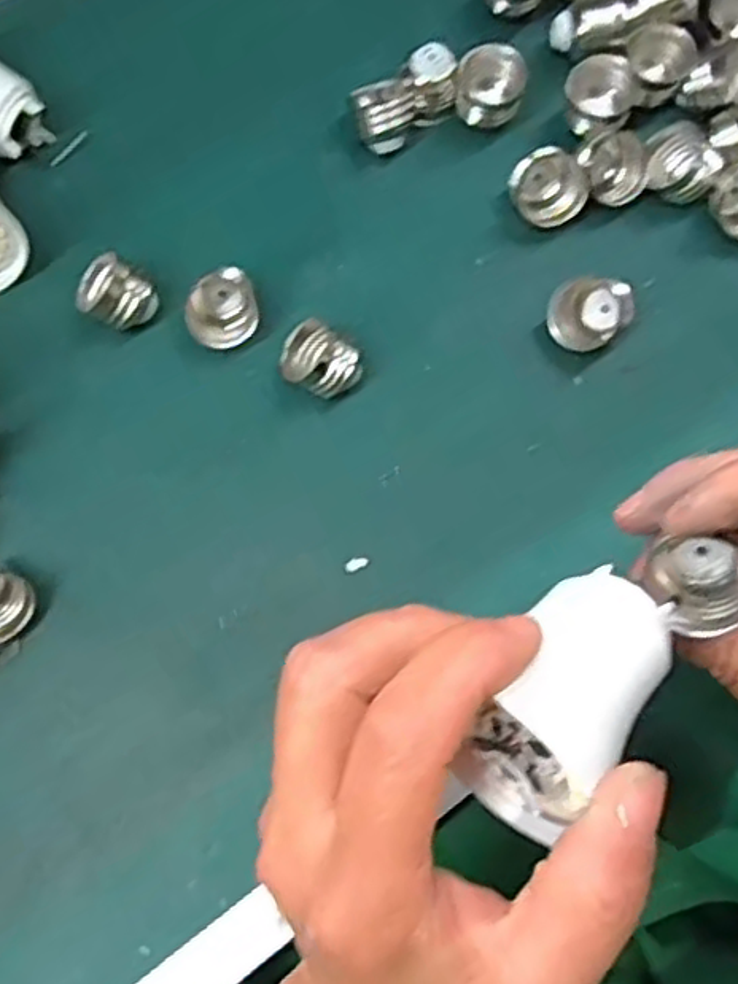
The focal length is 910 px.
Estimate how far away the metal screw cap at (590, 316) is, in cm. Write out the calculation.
Edges: (545, 315), (635, 315)
Actual span: about 3.4 cm
Apparent span = 635 - 545 = 90 px
Distance = focal length * actual span / apparent span = 910 * 3.4 / 90 = 34.4 cm
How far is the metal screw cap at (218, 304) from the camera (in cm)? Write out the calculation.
Edges: (223, 267), (222, 352)
Actual span: about 3.3 cm
Apparent span = sqrt((223 - 222)^2 + (352 - 267)^2) = 85 px
Distance = focal length * actual span / apparent span = 910 * 3.3 / 85 = 35.3 cm
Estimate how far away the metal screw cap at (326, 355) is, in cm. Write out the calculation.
Edges: (284, 342), (361, 381)
Actual span: about 3.3 cm
Apparent span = sqrt((361 - 284)^2 + (381 - 342)^2) = 86 px
Distance = focal length * actual span / apparent span = 910 * 3.3 / 86 = 34.9 cm
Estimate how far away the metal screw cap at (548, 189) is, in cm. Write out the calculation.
Edges: (547, 146), (547, 231)
Actual span: about 3.4 cm
Apparent span = 231 - 146 = 85 px
Distance = focal length * actual span / apparent span = 910 * 3.4 / 85 = 36.4 cm
